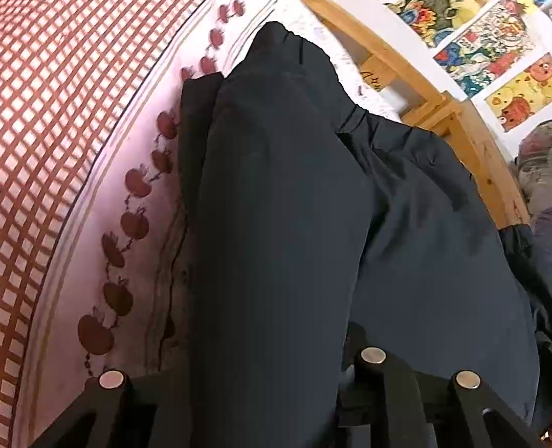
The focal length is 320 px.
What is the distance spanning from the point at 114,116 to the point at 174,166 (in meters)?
0.05

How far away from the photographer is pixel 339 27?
74.0cm

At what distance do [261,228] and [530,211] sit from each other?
2.722ft

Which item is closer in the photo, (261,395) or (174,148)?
(261,395)

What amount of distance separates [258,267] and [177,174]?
13.3 cm

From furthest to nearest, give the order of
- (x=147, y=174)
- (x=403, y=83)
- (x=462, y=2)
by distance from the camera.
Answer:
(x=403, y=83) > (x=462, y=2) > (x=147, y=174)

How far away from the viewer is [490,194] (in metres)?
0.74

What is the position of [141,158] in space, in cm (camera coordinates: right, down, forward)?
(-8.0, -3.9, 17.4)

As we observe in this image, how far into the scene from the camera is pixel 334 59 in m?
0.38

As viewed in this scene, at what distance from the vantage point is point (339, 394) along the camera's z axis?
7.4 centimetres

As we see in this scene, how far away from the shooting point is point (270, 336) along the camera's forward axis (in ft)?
0.24

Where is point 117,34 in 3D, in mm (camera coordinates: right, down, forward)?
(-109, -127, 167)

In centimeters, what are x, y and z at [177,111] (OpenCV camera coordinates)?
(-6.7, -7.6, 19.9)

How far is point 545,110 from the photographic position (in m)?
0.91

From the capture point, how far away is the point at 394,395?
63mm

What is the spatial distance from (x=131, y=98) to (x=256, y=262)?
0.15m

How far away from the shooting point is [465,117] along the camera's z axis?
0.89m

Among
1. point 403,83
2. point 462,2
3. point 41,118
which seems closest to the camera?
point 41,118

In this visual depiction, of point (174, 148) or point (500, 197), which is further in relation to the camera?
point (500, 197)

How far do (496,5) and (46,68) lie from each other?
1.11m

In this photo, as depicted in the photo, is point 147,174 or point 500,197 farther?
point 500,197

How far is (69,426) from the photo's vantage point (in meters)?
0.05

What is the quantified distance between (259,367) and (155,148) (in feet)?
0.51
